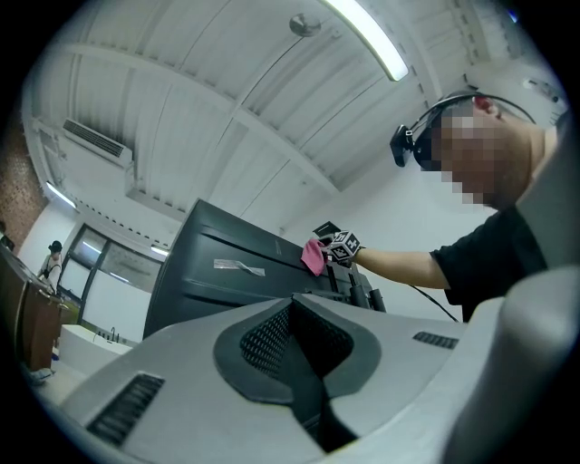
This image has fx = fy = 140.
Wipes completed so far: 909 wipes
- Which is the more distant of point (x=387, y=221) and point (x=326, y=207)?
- point (x=326, y=207)
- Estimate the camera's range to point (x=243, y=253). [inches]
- 13.1 inches
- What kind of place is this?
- It is an indoor room with a high white ridged ceiling and strip lights.
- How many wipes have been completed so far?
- 909 wipes
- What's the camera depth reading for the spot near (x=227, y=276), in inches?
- 10.6 inches
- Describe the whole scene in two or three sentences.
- A person in a dark short-sleeved top, with a device strapped to their head, holds a pink cloth against a large dark panel. A pale grey device with dark mesh vents fills the bottom of the view. Behind them is a room with a white ridged ceiling and strip lights, and another person is far off on the left.
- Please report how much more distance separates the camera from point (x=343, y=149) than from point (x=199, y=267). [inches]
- 43.6 inches
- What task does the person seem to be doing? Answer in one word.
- Wiping
